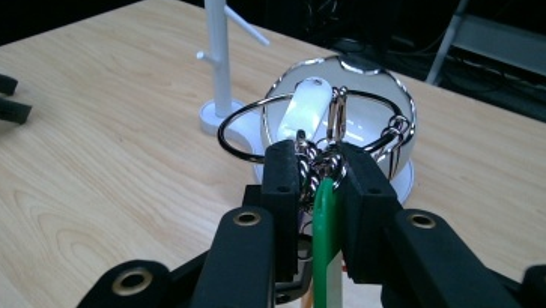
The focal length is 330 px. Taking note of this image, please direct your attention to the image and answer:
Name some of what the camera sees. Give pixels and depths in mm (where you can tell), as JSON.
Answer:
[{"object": "green tag", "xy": [328, 263], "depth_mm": 81}, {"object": "white tag", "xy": [307, 105]}, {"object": "shiny round bowl", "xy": [363, 74], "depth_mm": 278}]

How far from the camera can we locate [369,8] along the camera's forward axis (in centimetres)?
180.8

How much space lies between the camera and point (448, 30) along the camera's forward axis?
4.709 ft

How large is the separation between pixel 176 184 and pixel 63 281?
0.122 m

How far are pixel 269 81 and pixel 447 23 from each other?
1726mm

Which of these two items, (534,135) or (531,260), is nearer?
(531,260)

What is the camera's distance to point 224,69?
354mm

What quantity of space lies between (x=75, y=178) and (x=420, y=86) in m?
0.460

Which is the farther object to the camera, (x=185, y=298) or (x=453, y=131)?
(x=453, y=131)

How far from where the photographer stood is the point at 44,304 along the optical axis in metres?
0.248

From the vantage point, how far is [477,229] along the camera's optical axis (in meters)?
0.297

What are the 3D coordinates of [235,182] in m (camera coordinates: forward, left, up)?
(0.337, 0.038, -0.029)

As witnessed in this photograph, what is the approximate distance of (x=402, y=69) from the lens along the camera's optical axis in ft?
5.879

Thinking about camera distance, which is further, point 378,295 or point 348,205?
point 378,295

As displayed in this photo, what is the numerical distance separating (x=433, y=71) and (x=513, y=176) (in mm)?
1384

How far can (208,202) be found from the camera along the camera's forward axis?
31.8 cm

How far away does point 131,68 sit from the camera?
0.500 metres

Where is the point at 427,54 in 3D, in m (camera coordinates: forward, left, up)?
(1.855, -0.897, 0.575)
